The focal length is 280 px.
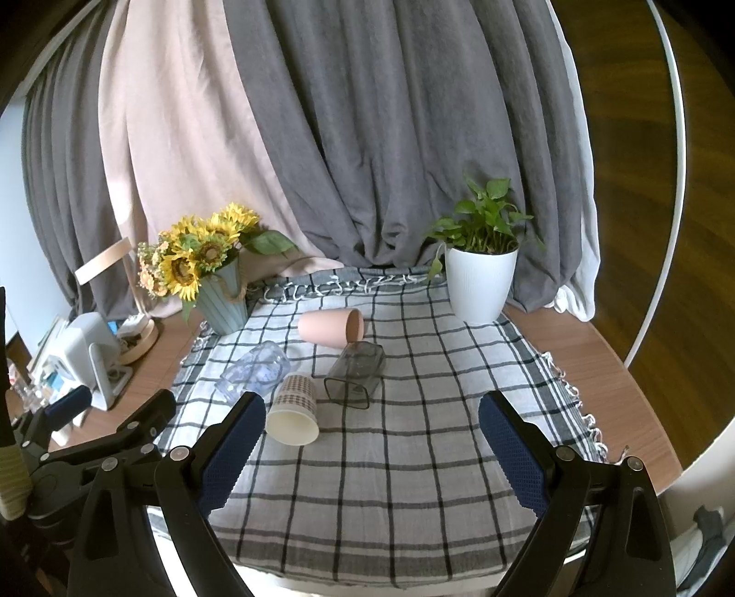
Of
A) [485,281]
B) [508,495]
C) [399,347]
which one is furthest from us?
[399,347]

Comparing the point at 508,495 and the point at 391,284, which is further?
the point at 391,284

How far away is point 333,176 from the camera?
0.542 m

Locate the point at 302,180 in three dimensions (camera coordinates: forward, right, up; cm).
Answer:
(54.2, -14.3, 28.8)

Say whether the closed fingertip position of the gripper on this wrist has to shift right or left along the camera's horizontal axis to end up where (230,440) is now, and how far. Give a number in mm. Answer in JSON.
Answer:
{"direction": "left", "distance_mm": 49}

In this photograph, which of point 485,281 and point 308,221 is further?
point 308,221

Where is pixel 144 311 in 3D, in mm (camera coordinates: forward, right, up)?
(683, -711, 13)

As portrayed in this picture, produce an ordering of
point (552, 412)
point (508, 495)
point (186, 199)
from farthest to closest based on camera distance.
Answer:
point (186, 199) > point (552, 412) > point (508, 495)

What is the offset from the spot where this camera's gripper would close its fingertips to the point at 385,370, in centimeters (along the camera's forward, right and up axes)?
(32.6, 2.4, -5.3)

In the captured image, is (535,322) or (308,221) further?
(308,221)

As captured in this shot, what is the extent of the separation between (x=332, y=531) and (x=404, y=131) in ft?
2.040

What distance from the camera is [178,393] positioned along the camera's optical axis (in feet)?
1.431

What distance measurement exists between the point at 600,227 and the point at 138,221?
116.1cm

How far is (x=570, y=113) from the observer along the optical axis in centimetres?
30.5

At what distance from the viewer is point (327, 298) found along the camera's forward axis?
0.656 metres

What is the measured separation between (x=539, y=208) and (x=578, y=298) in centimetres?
22.9

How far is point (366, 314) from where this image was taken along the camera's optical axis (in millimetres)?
593

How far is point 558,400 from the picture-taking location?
13.49 inches

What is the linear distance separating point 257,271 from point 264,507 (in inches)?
21.85

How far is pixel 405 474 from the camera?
0.300 metres

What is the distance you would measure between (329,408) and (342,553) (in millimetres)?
216

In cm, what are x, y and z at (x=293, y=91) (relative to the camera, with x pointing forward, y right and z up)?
(40.6, -14.7, 43.4)

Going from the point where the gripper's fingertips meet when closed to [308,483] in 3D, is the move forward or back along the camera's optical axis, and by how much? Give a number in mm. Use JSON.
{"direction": "forward", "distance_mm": 170}

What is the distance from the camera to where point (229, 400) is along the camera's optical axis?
373 millimetres

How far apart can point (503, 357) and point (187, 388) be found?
1.901 feet

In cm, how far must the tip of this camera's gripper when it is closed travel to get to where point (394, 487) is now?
23.1

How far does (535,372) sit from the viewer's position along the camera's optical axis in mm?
396
